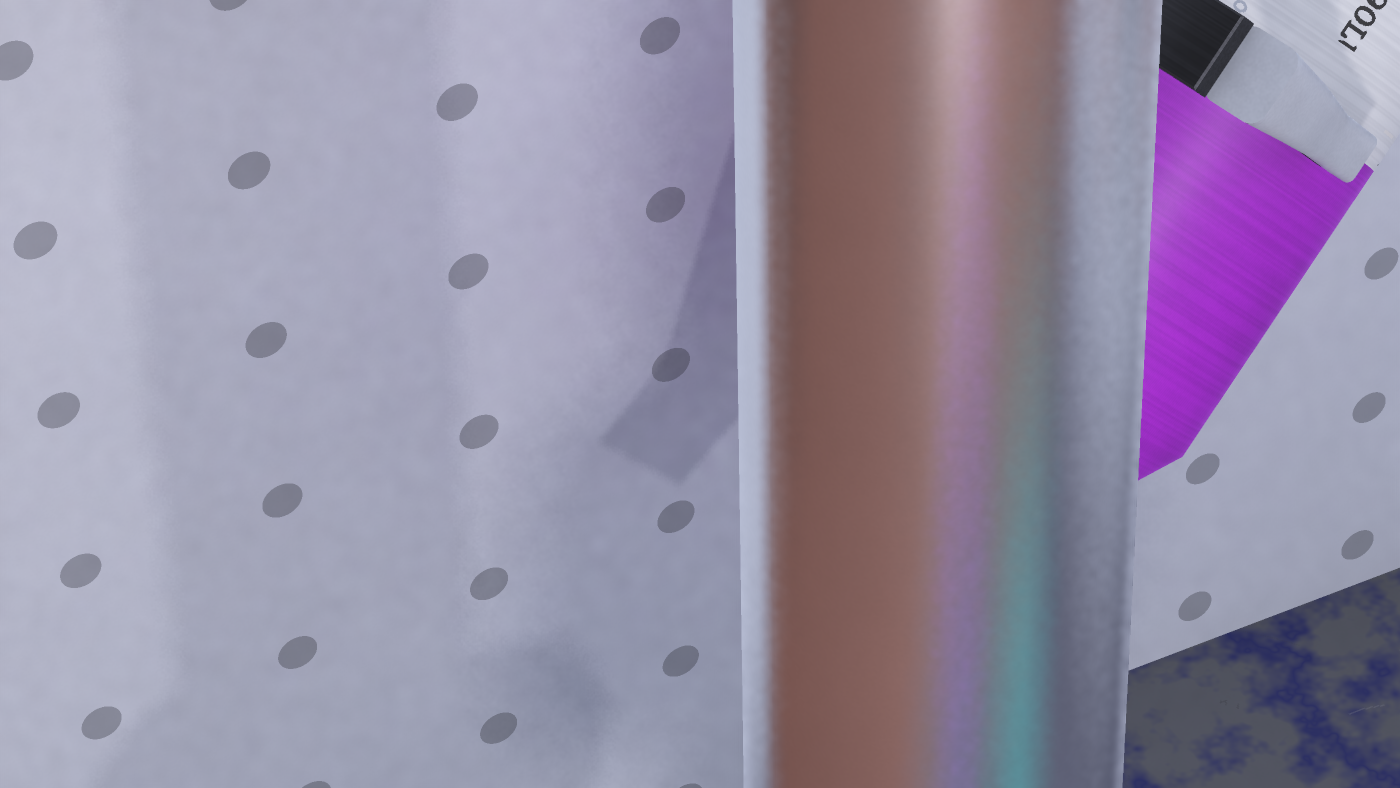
- depth at the surface at x=521, y=8: 1.242 m
- depth at the surface at x=1042, y=269: 0.854 m
- depth at the surface at x=754, y=439: 0.903 m
- depth at the surface at x=735, y=111: 0.865 m
- depth at the surface at x=941, y=337: 0.859 m
- depth at the surface at x=752, y=694: 0.944 m
- estimated depth of the surface at x=798, y=657: 0.920 m
- distance the surface at x=941, y=337 to the surface at x=798, y=657: 0.084 m
